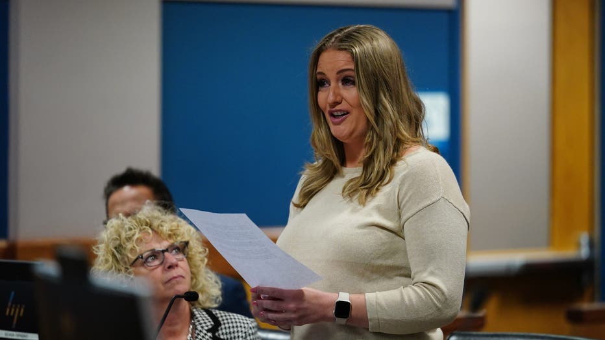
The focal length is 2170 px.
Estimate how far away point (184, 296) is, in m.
5.791
